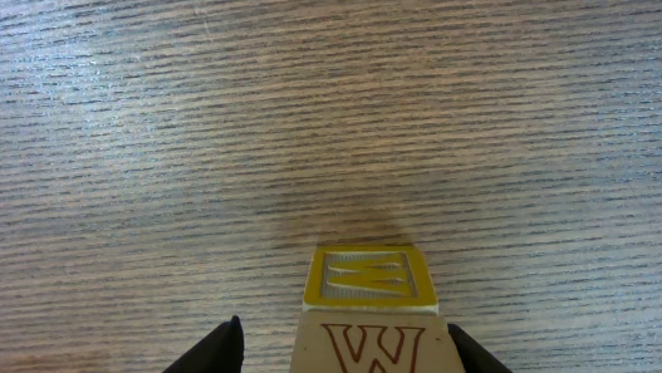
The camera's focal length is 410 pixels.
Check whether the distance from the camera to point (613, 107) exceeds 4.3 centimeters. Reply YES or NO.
YES
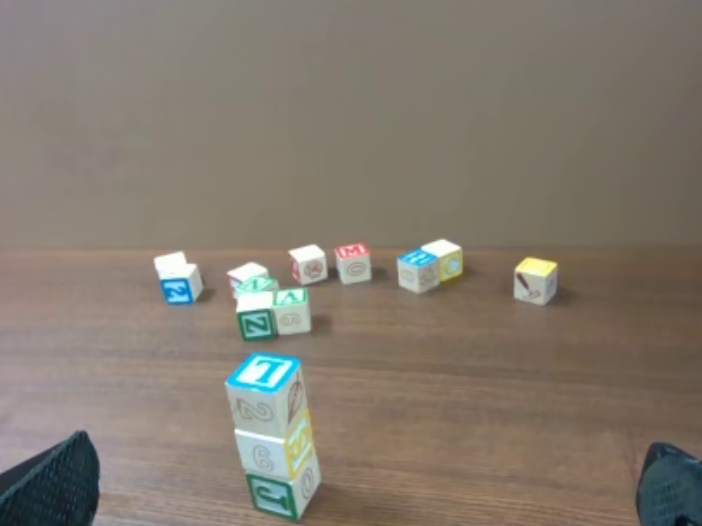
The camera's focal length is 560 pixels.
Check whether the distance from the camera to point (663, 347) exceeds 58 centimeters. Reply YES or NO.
NO
